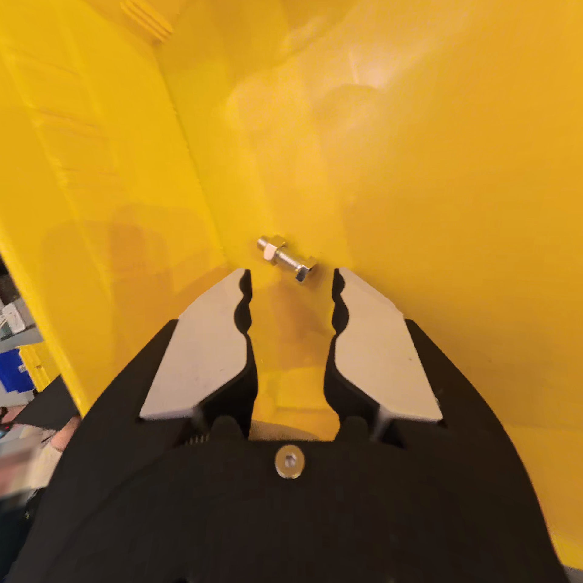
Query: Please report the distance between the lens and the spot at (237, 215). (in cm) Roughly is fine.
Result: 16 centimetres
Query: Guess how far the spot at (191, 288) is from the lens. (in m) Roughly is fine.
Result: 0.15 metres
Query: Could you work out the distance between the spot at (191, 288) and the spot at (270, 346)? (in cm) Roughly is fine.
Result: 7 centimetres
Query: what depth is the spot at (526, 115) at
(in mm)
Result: 95 millimetres
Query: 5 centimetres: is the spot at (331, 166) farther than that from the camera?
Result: yes
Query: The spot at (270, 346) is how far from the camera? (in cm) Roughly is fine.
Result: 18 centimetres
